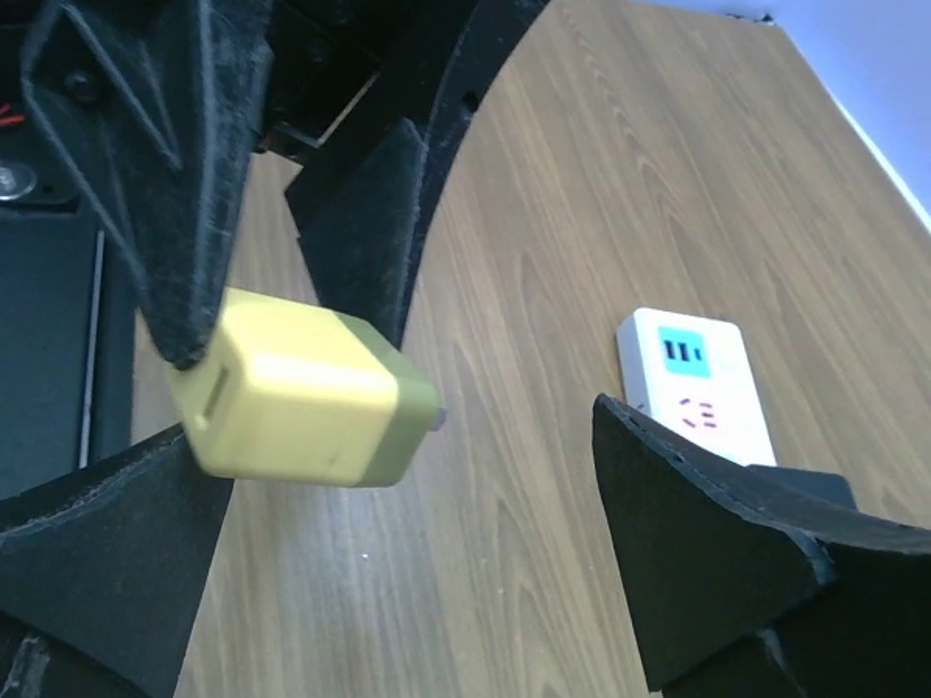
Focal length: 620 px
Cutting a taut straight cable from the camera to each object, which object, the power strip or the plug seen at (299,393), gets the shorter cable?
a. the power strip
b. the plug
b
To approach the power strip from its side facing away from the gripper, should you come in from the right or left, in the camera's view?
a. right
b. left
a
Trimming one side off the image so that the power strip stays in, which side goes, the left or right?
a. left
b. right
a
If the power strip were moved to exactly where the plug is, would it look bigger in the photo?
a. no
b. yes
b
